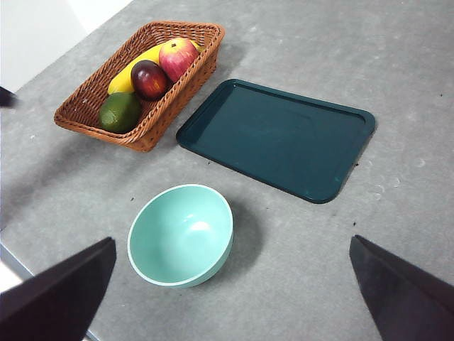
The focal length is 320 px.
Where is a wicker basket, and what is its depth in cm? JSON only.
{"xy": [86, 106], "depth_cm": 56.8}
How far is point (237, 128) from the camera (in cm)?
49.7
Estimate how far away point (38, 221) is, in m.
0.48
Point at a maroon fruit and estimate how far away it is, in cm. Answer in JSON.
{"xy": [150, 79], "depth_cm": 53.8}
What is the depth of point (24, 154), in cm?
58.6
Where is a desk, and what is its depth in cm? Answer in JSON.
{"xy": [425, 85], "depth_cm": 46.5}
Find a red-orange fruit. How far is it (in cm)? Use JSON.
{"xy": [179, 57], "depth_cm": 53.7}
